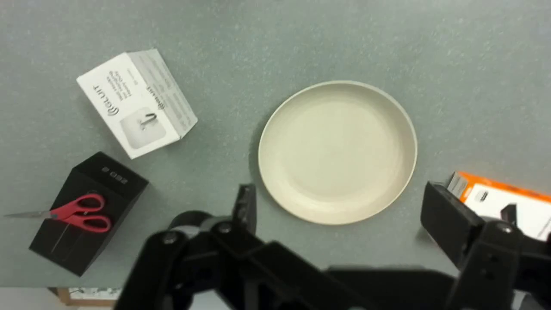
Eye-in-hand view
How much distance separates the camera from the tape at (188, 219)?
A: 32.2 cm B: 56.9 cm C: 100.6 cm

B

How far away from the viewer does the plate at (337, 148) sit?
A: 53.6 cm B: 154.3 cm C: 91.0 cm D: 261.7 cm

A

quick check: pixel (183, 261) or pixel (91, 67) closer to cam?
A: pixel (183, 261) B: pixel (91, 67)

A

What's the depth of pixel (416, 287) in this frame?
A: 19.1 cm B: 4.1 cm C: 8.8 cm D: 41.1 cm

C

Which is nearer in depth, pixel (129, 20) or pixel (520, 183)?
A: pixel (129, 20) B: pixel (520, 183)

A

